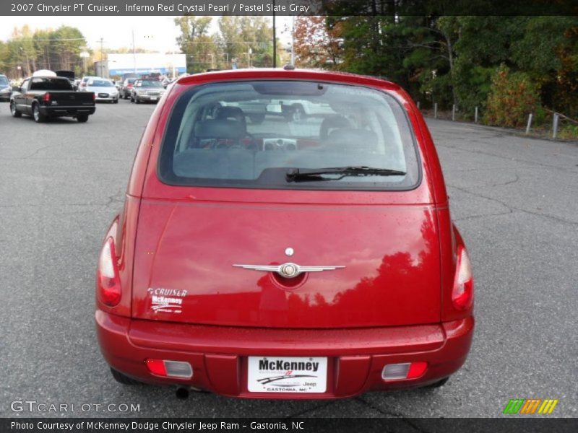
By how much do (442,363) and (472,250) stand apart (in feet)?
11.2

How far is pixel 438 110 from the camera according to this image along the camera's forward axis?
33.8m

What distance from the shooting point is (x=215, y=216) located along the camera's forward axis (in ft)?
8.07

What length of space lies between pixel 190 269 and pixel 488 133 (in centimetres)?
1978

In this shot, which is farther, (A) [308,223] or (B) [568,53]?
(B) [568,53]

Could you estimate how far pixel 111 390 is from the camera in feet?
10.0

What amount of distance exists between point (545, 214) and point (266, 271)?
5987 mm

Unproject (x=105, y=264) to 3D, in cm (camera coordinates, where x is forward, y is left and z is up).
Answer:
(264, 85, -22)

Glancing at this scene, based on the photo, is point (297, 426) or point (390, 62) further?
point (390, 62)

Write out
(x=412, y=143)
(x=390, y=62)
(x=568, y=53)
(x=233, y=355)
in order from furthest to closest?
(x=390, y=62)
(x=568, y=53)
(x=412, y=143)
(x=233, y=355)

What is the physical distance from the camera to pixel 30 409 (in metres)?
2.86

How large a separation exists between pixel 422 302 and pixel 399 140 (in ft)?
2.61

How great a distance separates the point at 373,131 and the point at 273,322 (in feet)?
3.52

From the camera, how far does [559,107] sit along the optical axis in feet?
79.9

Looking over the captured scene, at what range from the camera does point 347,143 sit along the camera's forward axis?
2760mm

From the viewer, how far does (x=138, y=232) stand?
98.2 inches

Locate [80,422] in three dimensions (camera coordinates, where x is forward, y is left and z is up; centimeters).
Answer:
(277, 101, -100)

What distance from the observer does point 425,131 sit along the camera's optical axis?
111 inches

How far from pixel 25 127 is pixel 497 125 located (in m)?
18.2

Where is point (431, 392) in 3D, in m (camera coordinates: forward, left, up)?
(3.09, -0.77, -0.96)

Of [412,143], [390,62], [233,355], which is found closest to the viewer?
[233,355]

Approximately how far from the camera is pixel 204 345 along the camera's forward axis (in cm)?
231
